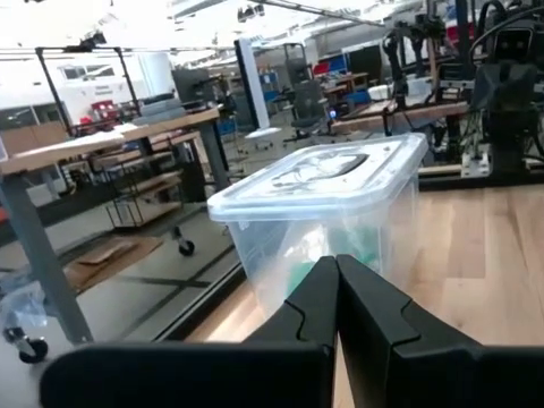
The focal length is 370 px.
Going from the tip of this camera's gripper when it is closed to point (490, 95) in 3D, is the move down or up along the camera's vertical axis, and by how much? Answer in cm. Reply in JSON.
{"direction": "up", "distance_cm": 16.3}

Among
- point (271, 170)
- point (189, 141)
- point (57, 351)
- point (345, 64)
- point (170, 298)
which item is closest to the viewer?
point (271, 170)

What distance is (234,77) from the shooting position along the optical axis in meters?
4.958

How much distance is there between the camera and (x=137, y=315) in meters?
2.391

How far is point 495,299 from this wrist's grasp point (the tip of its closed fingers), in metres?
0.338

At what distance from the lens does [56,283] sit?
167.2cm

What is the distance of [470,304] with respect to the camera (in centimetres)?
36.3

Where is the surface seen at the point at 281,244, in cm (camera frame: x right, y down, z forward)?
(1.1, 4.1, 37.6)

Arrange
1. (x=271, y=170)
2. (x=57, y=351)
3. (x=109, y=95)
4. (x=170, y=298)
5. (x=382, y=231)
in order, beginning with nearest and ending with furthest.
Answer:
1. (x=382, y=231)
2. (x=271, y=170)
3. (x=57, y=351)
4. (x=170, y=298)
5. (x=109, y=95)

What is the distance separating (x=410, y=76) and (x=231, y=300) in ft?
7.975

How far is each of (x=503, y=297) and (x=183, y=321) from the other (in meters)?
0.361

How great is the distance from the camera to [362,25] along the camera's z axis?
5.157 meters

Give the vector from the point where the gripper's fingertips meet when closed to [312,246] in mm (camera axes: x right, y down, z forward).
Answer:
(21, 22, 255)

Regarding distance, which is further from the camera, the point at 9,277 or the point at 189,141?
the point at 189,141

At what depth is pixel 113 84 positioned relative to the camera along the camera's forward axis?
5.012m

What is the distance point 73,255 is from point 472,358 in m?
2.323

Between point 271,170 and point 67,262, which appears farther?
point 67,262

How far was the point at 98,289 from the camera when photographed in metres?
2.943

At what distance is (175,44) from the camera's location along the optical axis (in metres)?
5.463

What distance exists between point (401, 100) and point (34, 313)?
2308 mm

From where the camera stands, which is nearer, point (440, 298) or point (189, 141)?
point (440, 298)

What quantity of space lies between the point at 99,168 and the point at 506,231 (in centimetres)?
272.3

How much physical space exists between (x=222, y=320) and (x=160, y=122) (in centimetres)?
173.9

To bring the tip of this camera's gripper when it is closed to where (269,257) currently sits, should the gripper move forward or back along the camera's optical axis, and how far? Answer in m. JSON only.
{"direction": "forward", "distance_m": 0.284}

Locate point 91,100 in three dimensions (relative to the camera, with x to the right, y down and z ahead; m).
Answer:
(-2.281, -1.317, 4.854)

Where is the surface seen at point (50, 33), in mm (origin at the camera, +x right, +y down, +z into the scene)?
(-2771, -2145, 4843)

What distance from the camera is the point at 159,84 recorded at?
204.73 inches
